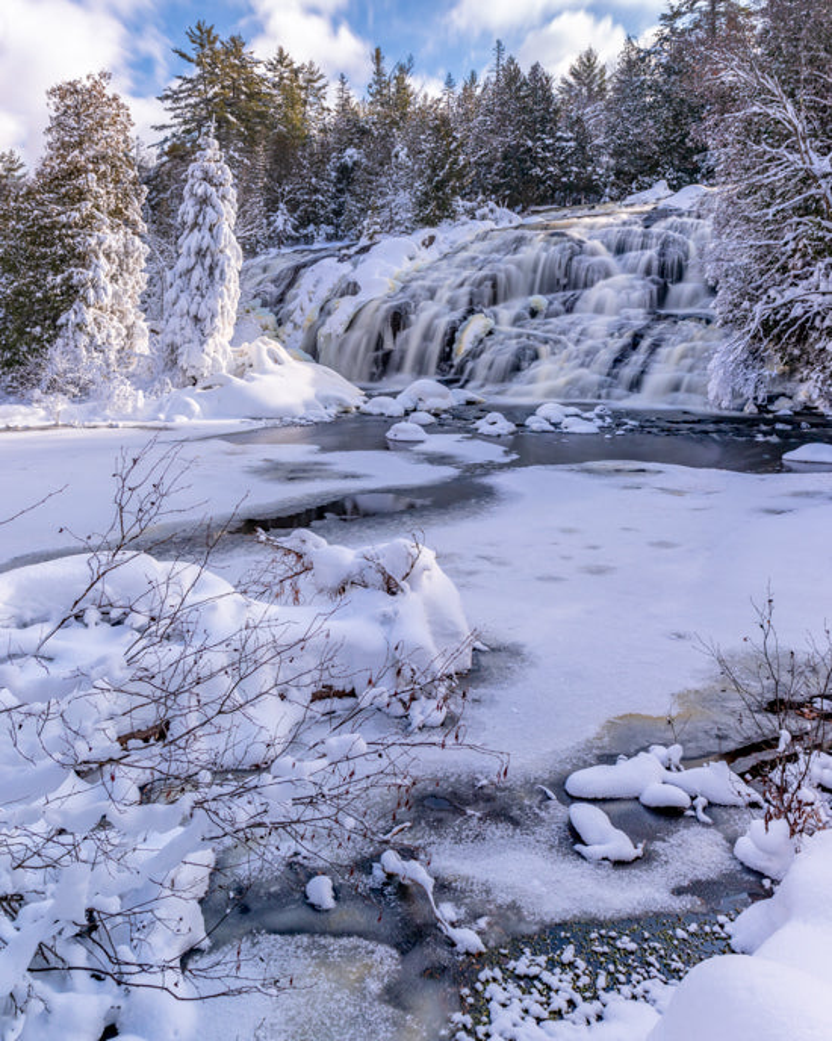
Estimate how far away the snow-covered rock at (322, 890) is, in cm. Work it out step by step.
Edges: (320, 874), (320, 910)
Physical span ≈ 14.0 cm
Span in the image = 910 - 874 = 36 px
Focal length ≈ 650 px
Distance = focal length · physical span / span in the image = 650 · 14.0 / 36 = 252.8 cm
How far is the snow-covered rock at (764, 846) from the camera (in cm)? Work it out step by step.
Edges: (733, 850), (795, 850)
Physical span ≈ 25.3 cm
Span in the image = 795 - 733 = 62 px
Distance = focal length · physical span / span in the image = 650 · 25.3 / 62 = 265.2 cm
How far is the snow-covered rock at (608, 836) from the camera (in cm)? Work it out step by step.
Edges: (570, 805), (633, 861)
Physical span ≈ 36.5 cm
Span in the image = √((633 - 570)² + (861 - 805)²) = 84 px
Distance = focal length · physical span / span in the image = 650 · 36.5 / 84 = 282.4 cm
